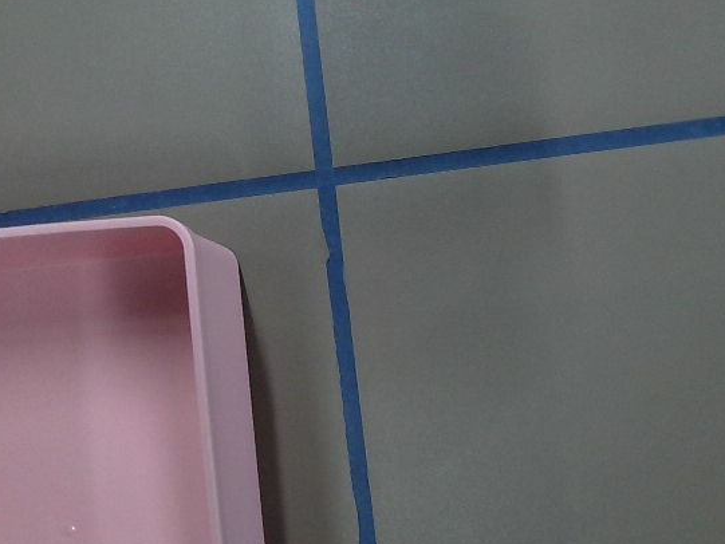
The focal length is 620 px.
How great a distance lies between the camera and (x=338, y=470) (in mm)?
353

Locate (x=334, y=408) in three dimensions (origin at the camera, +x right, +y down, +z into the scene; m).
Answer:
(-0.016, 0.077, 0.352)

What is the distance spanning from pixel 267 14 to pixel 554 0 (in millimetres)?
159

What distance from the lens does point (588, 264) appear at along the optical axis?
34.3 centimetres

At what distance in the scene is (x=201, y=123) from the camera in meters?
0.353

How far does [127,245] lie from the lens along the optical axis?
0.310m

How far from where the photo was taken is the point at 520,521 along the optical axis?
348mm

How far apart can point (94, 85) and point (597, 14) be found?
0.938 ft

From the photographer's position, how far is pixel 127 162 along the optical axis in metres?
0.356

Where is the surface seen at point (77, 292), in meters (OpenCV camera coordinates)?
(-0.164, 0.012, 0.354)

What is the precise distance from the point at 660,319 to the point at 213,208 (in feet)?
0.839

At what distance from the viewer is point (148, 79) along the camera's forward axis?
355 mm

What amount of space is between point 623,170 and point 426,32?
0.132 meters

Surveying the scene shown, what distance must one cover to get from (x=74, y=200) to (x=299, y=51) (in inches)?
6.16

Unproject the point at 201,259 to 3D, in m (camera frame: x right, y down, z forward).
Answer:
(-0.068, -0.005, 0.260)

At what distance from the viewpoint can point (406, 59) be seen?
34.6 centimetres

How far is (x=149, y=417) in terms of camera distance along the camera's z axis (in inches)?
13.97

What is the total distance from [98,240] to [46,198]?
10.4 centimetres
